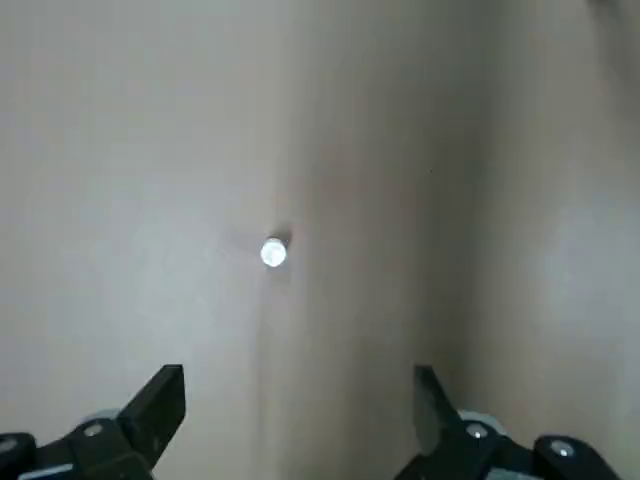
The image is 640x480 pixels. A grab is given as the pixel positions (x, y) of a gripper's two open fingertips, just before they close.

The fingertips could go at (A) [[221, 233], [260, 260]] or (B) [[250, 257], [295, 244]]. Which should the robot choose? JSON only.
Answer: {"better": "B", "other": "finger_hits_object"}

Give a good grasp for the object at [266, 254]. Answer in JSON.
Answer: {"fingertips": [[254, 251], [291, 247]]}

